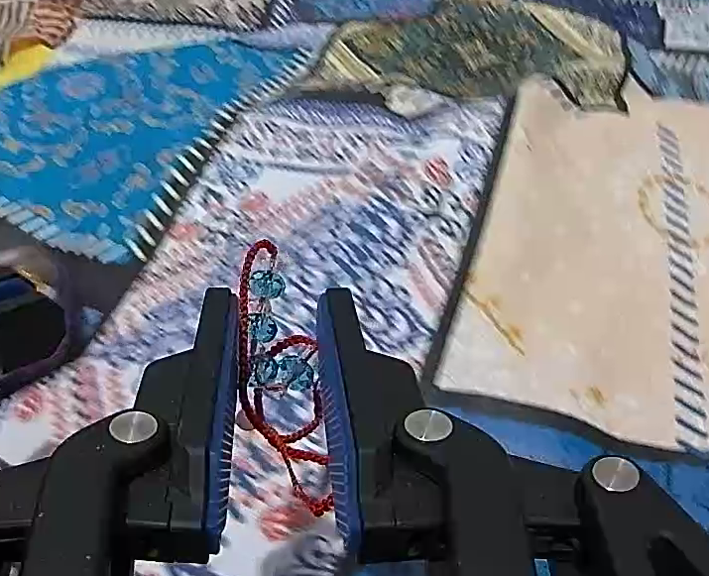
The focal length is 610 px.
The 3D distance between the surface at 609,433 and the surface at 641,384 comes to 31 millimeters.
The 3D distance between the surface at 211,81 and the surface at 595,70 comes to 277 millimeters.
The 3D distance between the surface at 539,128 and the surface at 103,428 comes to 280 millimeters.
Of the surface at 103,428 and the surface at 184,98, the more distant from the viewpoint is the surface at 184,98.
